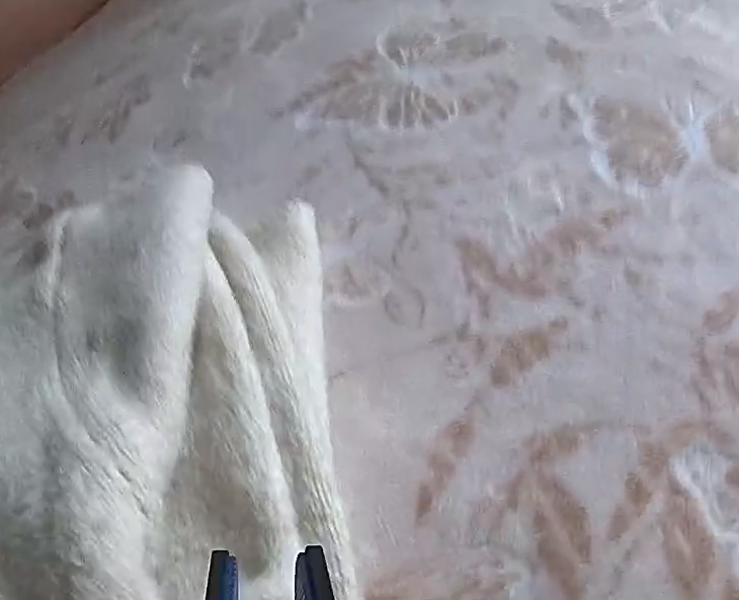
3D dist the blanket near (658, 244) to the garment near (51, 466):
9.3 in.
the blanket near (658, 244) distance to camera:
9.1 in.
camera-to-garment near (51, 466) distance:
6.6 in.
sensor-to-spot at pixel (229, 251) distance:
9.5 in.
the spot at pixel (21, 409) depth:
7.5 in.
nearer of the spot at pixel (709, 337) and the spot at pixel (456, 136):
The spot at pixel (709, 337).
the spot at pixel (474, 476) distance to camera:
7.6 in.
